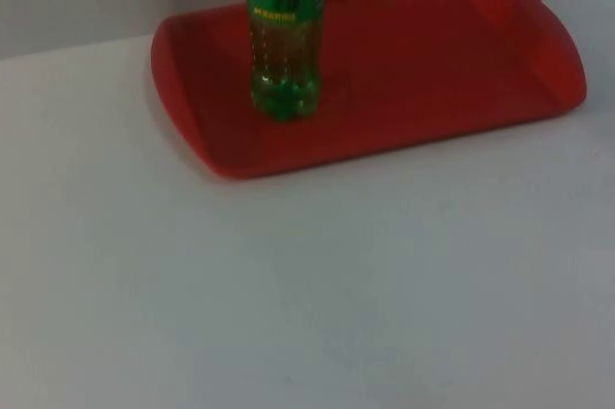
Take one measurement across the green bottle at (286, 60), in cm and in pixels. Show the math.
Real size ~ 5.6 cm
Opposite edges: (252, 60), (318, 60)
Size in the image = 318 - 252 = 66 px
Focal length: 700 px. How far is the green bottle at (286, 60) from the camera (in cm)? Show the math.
Depth = focal length * real size / size in the image = 700 * 5.6 / 66 = 59.4 cm
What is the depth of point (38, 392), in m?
0.46
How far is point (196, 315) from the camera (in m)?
0.49
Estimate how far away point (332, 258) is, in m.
0.53
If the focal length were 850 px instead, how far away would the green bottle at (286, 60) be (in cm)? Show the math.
Depth = focal length * real size / size in the image = 850 * 5.6 / 66 = 72.1 cm
